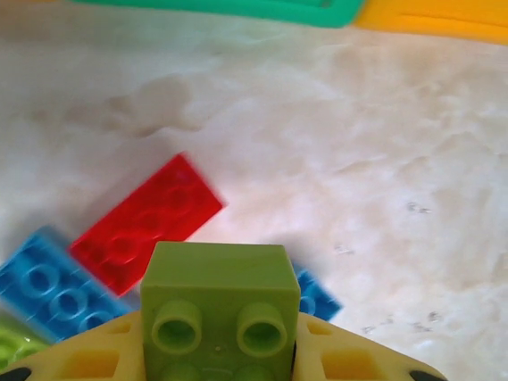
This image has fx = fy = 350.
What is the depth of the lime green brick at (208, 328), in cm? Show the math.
Actual size: about 3.2 cm
Opposite edges: (143, 327), (294, 330)
Size in the image = sqrt((294 - 143)^2 + (330 - 327)^2) = 151 px
Depth = focal length * actual size / size in the image = 350 * 3.2 / 151 = 7.4 cm
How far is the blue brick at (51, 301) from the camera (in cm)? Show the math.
Actual size: about 3.2 cm
Opposite edges: (29, 324), (84, 269)
Size in the image = sqrt((84 - 29)^2 + (324 - 269)^2) = 78 px
Depth = focal length * actual size / size in the image = 350 * 3.2 / 78 = 14.4 cm
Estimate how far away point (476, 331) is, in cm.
22.7
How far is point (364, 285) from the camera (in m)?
0.206
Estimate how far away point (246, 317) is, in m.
0.070
